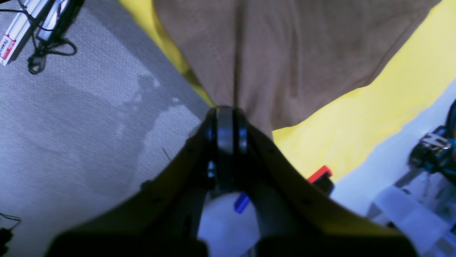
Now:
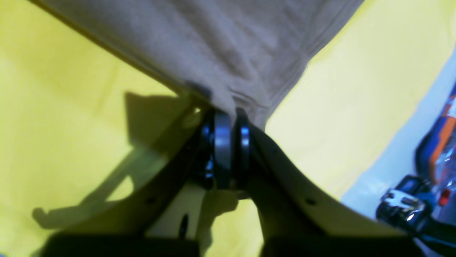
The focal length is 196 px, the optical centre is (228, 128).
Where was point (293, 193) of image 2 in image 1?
on the gripper
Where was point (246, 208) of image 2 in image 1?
[350, 116]
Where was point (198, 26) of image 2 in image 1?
out of view
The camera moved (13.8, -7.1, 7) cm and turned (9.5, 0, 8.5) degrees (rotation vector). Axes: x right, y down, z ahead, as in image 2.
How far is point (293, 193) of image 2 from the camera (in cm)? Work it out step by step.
In image 1: it moves with the camera, so can't triangulate
Estimated depth ≈ 6.0 cm
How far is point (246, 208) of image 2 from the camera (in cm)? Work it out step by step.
In image 1: (350, 116)
Lens distortion: small
Corrected for the turn = (350, 116) rotated by (-9.5, 0, -8.5) degrees = (349, 131)
Shift in x = 349 − 246 = 103 px
Pixels from centre = 349 − 228 = 121 px
Depth = (focal length × move right − pixels from centre × move ahead) / shift = (196 × 13.8 − 121 × 7) / 103 = (2704.8 − 847) / 103 = 1857.8 / 103 = 18.0 cm
